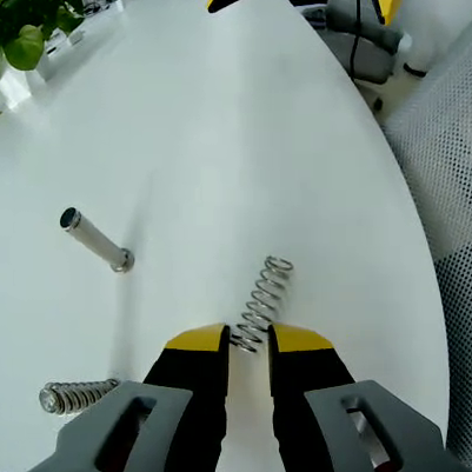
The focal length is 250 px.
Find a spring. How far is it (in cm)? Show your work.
Pixel: (263, 307)
Opposite edges: (252, 299), (278, 311)
Apparent size = √((278 − 252)² + (311 − 299)²) = 29 px
True size ≈ 1.5 cm
Distance = focal length × true size / apparent size = 250 × 1.5 / 29 = 12.9 cm
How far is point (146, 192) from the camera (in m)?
0.169
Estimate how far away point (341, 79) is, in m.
0.236
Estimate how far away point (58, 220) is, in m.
0.162
